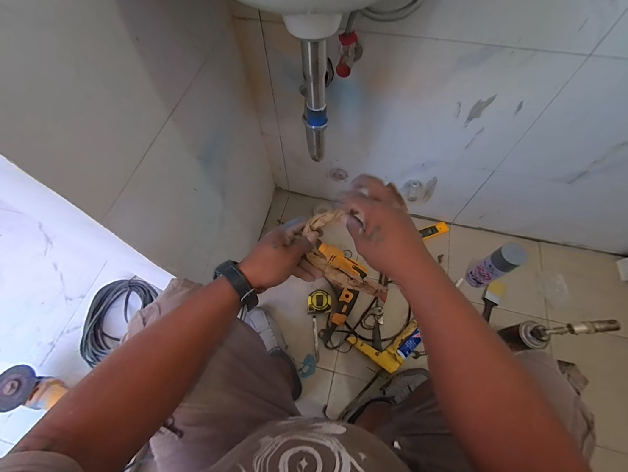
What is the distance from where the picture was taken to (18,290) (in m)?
0.873

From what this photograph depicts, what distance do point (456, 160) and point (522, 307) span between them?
1.770 ft

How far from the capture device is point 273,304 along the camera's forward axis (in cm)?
87.3

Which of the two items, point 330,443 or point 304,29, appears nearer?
point 330,443

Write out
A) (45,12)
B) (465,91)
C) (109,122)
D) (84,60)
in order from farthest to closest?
(465,91), (109,122), (84,60), (45,12)

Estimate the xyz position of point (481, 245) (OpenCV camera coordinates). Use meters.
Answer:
(0.590, 0.032, 0.988)

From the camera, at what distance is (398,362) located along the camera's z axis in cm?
74.9

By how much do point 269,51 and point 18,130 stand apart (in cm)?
50.5

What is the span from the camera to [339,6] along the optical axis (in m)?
0.323

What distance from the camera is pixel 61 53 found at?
0.270m

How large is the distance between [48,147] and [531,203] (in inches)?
40.81

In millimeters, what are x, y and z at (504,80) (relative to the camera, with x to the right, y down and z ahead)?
(374, -305, 551)

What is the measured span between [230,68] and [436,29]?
1.314 ft

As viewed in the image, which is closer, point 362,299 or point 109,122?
point 109,122

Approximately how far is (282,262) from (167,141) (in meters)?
0.269

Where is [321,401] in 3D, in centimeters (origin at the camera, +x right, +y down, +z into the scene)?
(2.0, 44.2, 74.9)

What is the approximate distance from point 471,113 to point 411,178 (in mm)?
245

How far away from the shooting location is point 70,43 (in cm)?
27.6

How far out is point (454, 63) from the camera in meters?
0.546

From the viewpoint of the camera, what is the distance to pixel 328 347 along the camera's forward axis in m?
0.806

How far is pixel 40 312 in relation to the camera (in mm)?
855

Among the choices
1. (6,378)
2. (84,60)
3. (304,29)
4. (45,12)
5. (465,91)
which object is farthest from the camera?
(6,378)

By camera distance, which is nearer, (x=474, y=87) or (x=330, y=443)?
(x=330, y=443)
